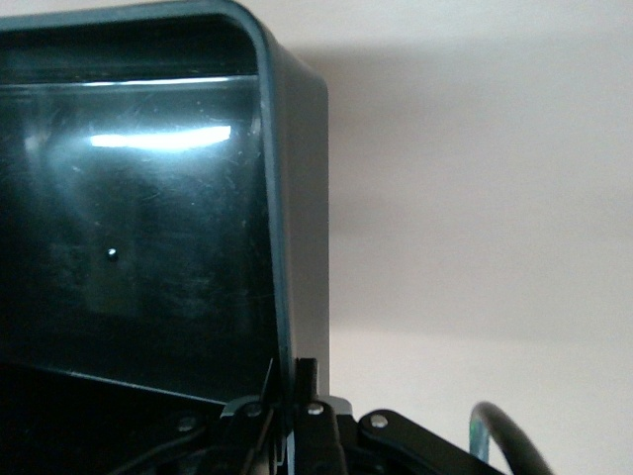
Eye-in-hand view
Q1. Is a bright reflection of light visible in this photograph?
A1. Yes, one is visible.

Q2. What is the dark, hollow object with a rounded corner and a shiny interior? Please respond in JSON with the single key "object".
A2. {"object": "plastic bin"}

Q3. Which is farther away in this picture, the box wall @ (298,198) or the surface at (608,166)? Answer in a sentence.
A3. When the box wall @ (298,198) and the surface at (608,166) are compared by camera distance, the farther is the surface at (608,166).

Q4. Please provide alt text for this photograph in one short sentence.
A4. A dark plastic bin with a glossy interior stands against a pale background, with black gripper jaws at its edge.

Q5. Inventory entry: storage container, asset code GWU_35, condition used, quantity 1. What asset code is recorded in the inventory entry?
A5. GWU_35

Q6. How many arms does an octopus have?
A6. An octopus has eight arms.

